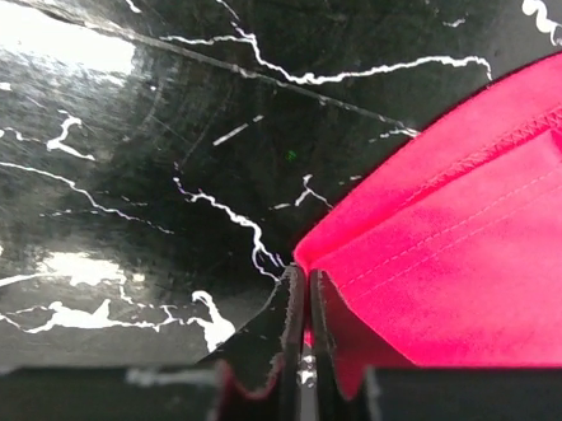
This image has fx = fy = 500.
(1) please estimate depth for the surface at (40, 300)
Solution: Looks like 0.142 m.
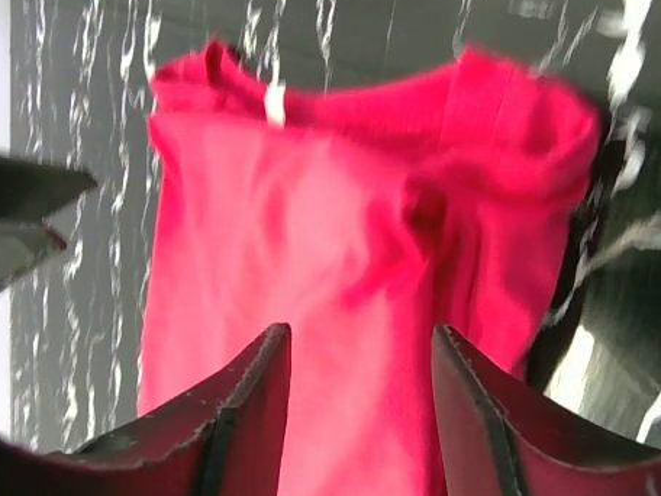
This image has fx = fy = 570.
(2) please estimate depth for the surface at (386, 415)
Solution: Looks like 0.182 m.
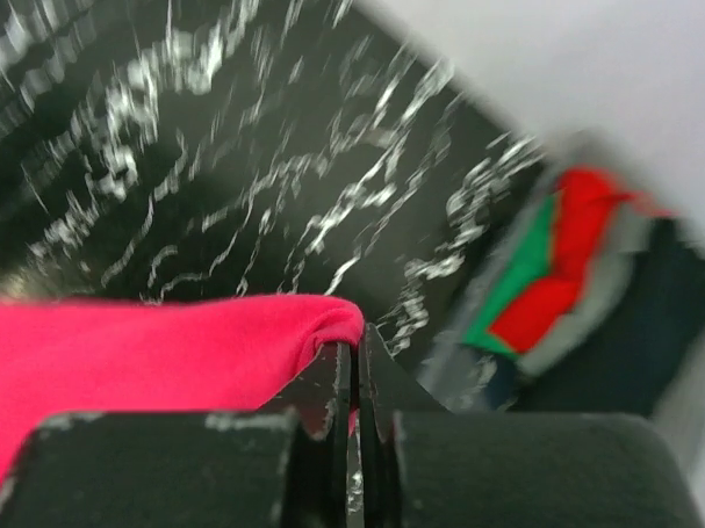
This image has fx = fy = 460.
(3) please estimate depth for the surface at (530, 109)
Solution: Looks like 0.531 m.
